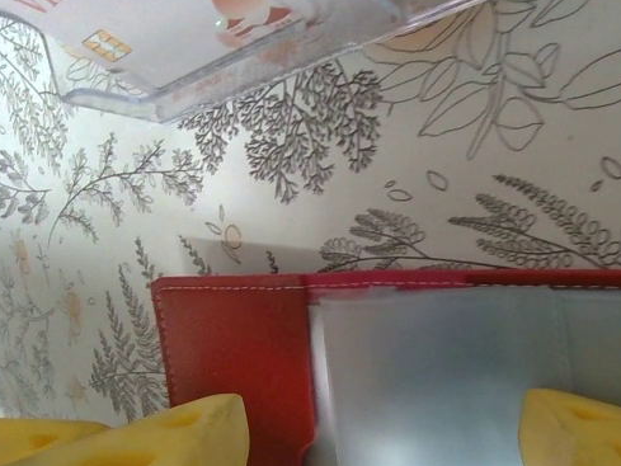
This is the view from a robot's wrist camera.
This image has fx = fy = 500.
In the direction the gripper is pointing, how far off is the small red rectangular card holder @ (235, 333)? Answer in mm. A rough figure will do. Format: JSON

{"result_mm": 42}

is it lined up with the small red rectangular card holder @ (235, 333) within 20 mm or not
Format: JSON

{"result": false}

